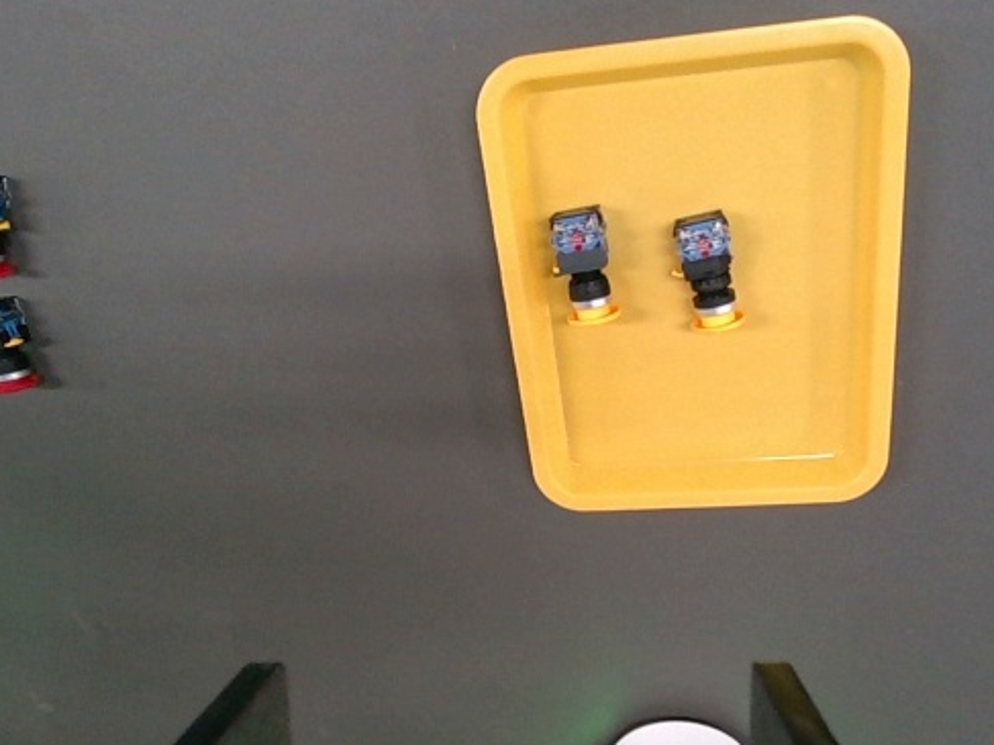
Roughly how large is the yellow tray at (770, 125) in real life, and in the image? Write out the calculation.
Actual size ≈ 33.2 cm
Edges: (686, 37), (741, 503)
Apparent size = √((741 − 686)² + (503 − 37)²) = 469 px
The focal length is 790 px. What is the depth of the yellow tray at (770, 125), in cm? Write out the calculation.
Depth = focal length × actual size / apparent size = 790 × 33.2 / 469 = 55.9 cm
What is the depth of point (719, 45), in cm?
47.1
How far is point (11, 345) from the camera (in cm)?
64.7
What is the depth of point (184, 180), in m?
0.583
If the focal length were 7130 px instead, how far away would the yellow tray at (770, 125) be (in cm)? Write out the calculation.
Depth = focal length × actual size / apparent size = 7130 × 33.2 / 469 = 504.7 cm
